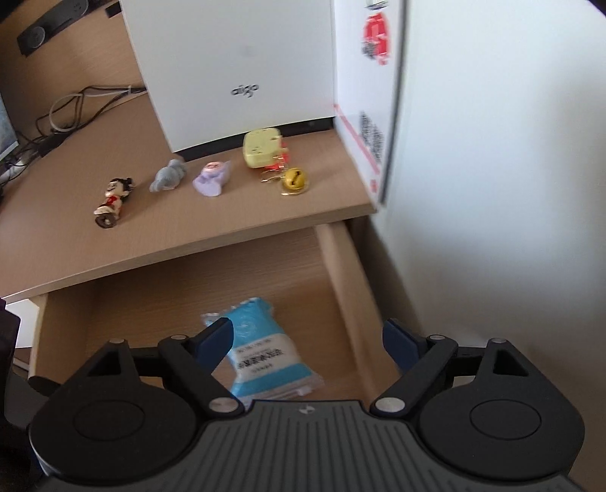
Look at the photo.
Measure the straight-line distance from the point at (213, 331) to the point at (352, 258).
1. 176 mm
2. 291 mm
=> 1. 176 mm
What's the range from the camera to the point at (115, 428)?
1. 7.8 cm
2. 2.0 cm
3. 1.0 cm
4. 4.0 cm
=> 4. 4.0 cm
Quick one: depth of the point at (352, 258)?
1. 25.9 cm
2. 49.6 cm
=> 1. 25.9 cm
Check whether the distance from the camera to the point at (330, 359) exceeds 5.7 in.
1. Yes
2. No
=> 1. Yes
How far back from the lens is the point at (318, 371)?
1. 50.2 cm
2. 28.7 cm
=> 2. 28.7 cm
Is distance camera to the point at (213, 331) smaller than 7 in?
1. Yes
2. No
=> 1. Yes
